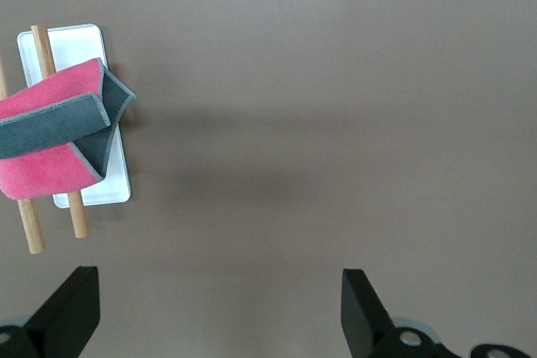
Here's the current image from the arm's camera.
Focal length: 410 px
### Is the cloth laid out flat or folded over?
The cloth is folded over on itself.

### gripper to the cloth at 44,137 move?? left right up down fwd back
[centimeters] Answer in a sentence.
It's 19.9 centimetres to the left, 2.2 centimetres up and 25.7 centimetres forward.

### Robot, is the sticks at 30,226 under 23 centimetres from your finger tips?
No.

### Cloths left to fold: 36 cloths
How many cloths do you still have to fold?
I still have 36 cloths to fold.

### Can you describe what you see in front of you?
A pink and dark grey cloth lies with two wooden sticks and a white rectangular tray on a plain greyish-brown surface, with black gripper fingers at the bottom of the view.

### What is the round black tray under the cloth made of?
The tray under the cloth is white and rectangular, not round and black, and I can't be sure what it is made of.

